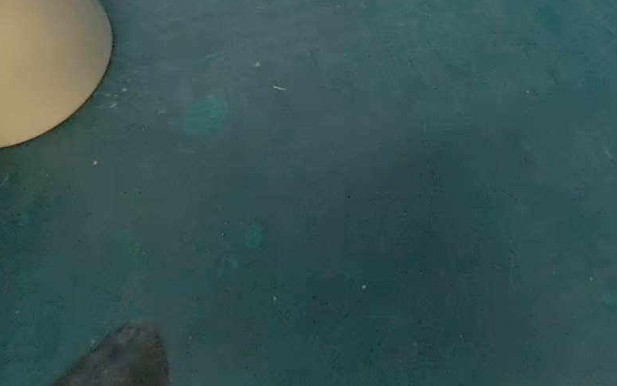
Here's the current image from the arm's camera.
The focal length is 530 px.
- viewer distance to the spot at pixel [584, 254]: 0.211 metres
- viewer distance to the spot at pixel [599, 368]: 0.200 metres
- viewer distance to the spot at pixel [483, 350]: 0.205 metres
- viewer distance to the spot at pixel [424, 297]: 0.211 metres
